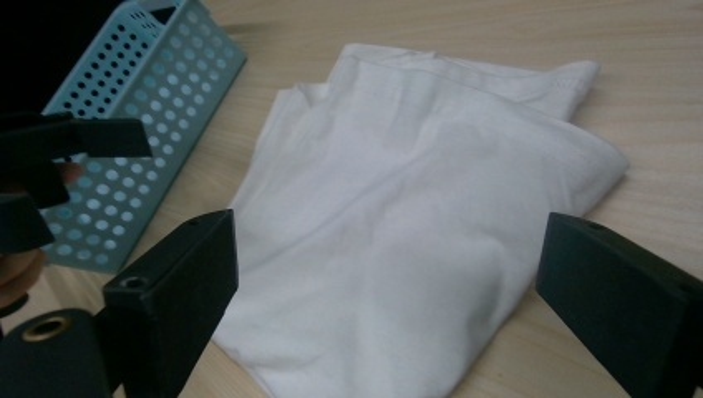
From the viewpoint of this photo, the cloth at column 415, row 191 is 7.5 inches away.
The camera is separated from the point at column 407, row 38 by 10.6 inches.
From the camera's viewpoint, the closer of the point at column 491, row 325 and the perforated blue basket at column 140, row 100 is the point at column 491, row 325.
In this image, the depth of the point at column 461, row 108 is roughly 7.5 inches.
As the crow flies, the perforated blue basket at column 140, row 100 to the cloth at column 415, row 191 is 10.9 inches.
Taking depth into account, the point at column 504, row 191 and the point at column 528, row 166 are 0.6 inches apart.
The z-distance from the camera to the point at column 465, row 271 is 6.4 inches.
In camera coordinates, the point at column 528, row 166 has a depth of 6.4 inches.
